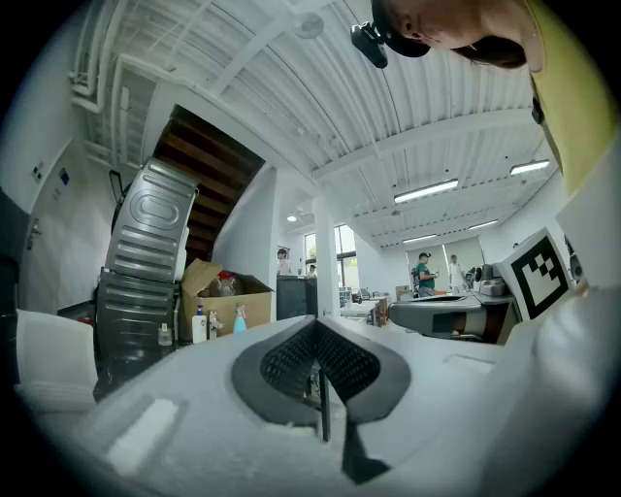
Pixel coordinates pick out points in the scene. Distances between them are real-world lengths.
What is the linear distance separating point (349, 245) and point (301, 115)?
4.59 meters

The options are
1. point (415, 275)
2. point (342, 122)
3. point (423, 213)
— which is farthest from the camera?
point (423, 213)

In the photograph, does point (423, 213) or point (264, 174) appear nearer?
point (264, 174)

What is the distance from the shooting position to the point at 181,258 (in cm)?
85.4

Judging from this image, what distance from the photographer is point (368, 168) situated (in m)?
2.05

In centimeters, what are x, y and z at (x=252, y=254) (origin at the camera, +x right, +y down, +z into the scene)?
(-69.2, 9.1, 162.5)

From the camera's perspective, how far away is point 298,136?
1548 mm

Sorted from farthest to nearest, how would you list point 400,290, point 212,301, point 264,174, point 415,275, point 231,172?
point 400,290 > point 415,275 > point 264,174 > point 231,172 > point 212,301

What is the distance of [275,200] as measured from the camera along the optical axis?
1.63 m

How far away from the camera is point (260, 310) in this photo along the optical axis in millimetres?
982

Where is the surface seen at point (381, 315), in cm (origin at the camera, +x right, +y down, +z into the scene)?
(179.5, 179.3, 339.5)

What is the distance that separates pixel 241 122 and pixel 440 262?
6.82 meters

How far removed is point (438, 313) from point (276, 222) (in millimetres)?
1609

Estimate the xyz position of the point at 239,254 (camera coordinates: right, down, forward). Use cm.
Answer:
(-97.1, 10.4, 182.2)

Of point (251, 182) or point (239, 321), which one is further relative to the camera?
point (251, 182)

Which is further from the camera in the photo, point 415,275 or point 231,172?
point 415,275

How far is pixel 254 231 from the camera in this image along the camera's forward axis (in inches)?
67.12

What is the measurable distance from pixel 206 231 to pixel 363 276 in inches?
210.91

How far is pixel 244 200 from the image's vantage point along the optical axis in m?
2.12

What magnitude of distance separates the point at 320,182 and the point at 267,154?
0.96 m

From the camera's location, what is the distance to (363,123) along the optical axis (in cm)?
133.0

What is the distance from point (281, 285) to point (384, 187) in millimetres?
2447

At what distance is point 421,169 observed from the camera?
1.91m
